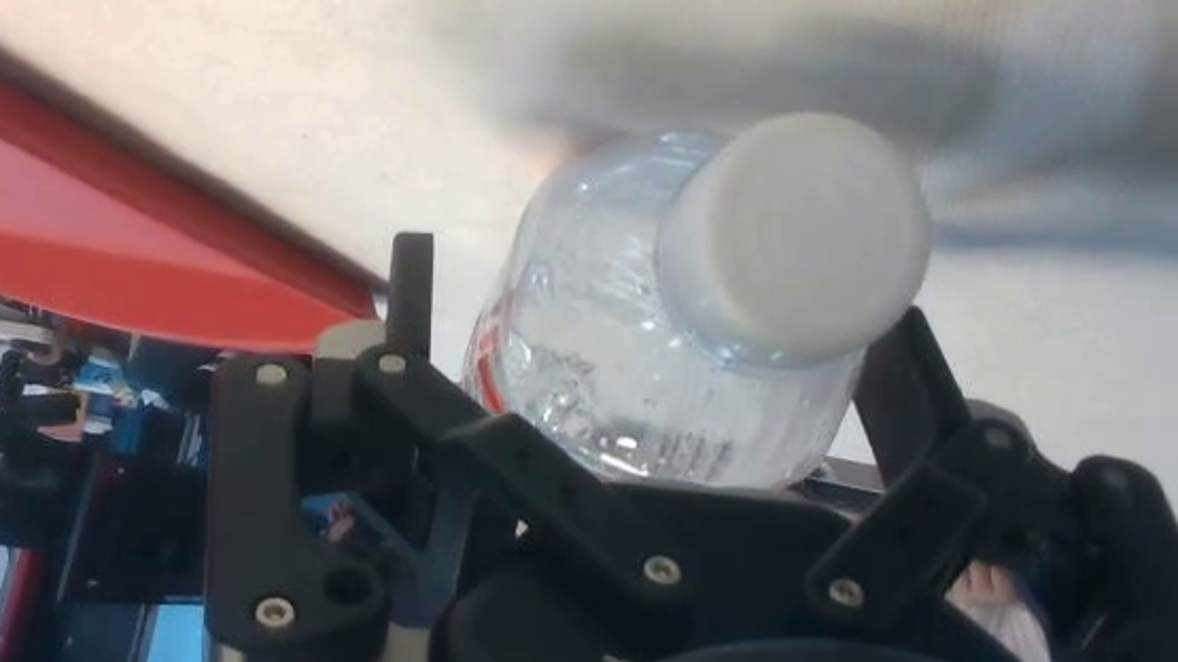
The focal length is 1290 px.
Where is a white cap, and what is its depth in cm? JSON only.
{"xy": [792, 245], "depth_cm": 17.8}
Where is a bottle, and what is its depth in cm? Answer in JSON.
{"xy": [699, 287], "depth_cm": 18.3}
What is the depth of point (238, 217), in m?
0.393
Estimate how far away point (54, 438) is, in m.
2.439
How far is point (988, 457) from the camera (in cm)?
17.6
